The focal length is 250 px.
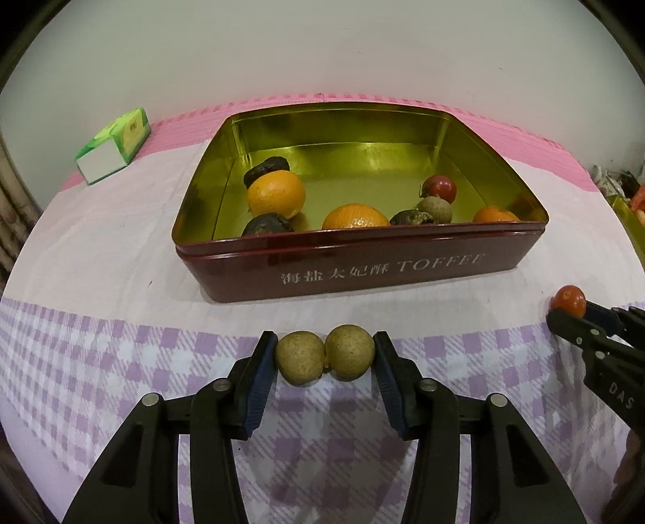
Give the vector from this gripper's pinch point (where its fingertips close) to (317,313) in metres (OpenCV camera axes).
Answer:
(-0.005, -0.013, 0.008)

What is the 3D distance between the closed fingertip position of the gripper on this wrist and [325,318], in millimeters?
12

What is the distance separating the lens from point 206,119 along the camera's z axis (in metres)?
0.316

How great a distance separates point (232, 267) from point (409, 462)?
0.131 m

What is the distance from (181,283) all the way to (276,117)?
6.91 inches

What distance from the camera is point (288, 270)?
0.398 ft

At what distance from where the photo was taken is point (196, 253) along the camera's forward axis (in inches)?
4.16

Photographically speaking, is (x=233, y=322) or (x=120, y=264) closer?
(x=233, y=322)

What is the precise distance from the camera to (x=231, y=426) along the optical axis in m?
0.062

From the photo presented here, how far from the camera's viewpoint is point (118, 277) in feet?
0.500

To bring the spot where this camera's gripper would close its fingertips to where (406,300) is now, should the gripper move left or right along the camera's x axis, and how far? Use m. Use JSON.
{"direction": "right", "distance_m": 0.047}

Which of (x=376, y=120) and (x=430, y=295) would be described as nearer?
(x=430, y=295)

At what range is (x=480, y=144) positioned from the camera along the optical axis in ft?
0.573

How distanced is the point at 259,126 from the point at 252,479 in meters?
0.276

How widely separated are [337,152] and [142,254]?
0.203 metres

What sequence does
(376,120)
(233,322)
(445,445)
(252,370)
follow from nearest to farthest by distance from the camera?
(445,445) → (252,370) → (233,322) → (376,120)

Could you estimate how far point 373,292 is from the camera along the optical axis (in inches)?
5.71

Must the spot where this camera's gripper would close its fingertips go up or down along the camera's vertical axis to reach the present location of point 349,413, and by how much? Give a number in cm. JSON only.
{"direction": "down", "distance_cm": 3.3}

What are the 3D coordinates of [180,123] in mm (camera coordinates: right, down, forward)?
(-255, -264, 323)

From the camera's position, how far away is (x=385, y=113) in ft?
0.695

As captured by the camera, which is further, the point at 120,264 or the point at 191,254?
the point at 120,264

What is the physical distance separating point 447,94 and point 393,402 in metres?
0.486

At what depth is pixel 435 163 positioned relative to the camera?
22.6cm

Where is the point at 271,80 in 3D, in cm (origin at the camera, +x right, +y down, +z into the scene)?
(-9.2, -32.9, 32.3)

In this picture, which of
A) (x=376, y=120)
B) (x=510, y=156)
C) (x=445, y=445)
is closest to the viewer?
(x=445, y=445)

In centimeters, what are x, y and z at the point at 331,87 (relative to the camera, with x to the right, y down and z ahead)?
(0.8, -31.6, 33.7)

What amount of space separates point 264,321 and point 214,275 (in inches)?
1.50
